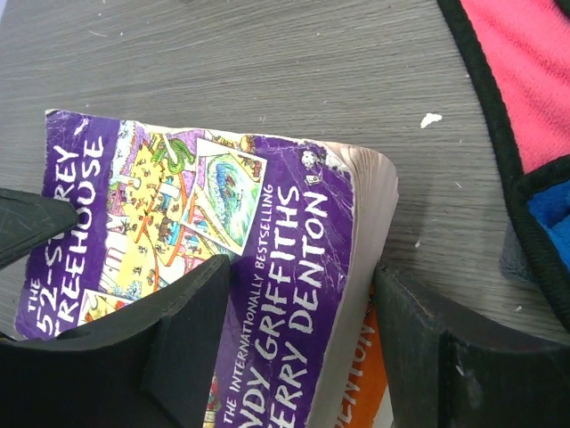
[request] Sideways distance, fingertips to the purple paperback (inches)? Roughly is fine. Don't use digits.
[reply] Left two inches
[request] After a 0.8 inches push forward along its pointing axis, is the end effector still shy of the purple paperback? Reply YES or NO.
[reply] YES
